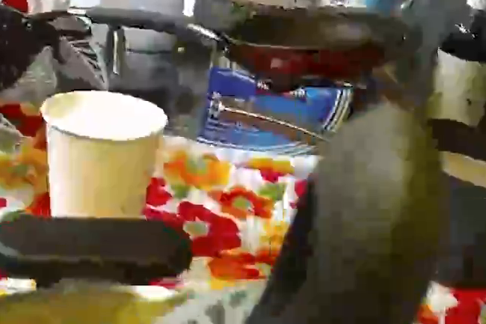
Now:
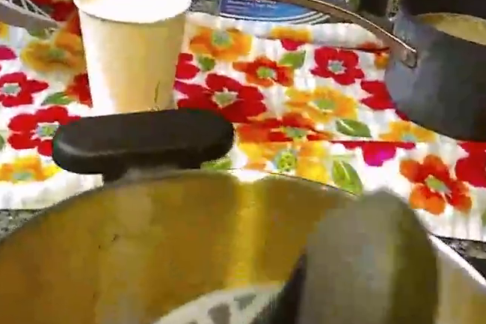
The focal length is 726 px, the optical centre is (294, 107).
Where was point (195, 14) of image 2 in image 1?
[171, 137]
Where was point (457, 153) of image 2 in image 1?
[447, 301]
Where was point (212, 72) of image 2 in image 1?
[185, 200]
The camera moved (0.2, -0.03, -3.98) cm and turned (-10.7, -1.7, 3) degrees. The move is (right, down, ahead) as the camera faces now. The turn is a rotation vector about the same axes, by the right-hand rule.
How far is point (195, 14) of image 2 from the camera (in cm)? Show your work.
Same point in image 1: (171, 137)
Lens distortion: small
Without the rotation = (171, 137) rotated by (10.7, 1.7, -3) degrees = (190, 7)
Shift in y = 7 − 14 = -7 px, too small to triangulate
Estimated depth ≈ 76.5 cm
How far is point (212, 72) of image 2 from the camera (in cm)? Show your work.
Same point in image 1: (185, 200)
Lens distortion: small
Without the rotation = (185, 200) rotated by (10.7, 1.7, -3) degrees = (209, 69)
Shift in x = 209 − 212 = -3 px, too small to triangulate
Estimated depth ≈ 68.3 cm
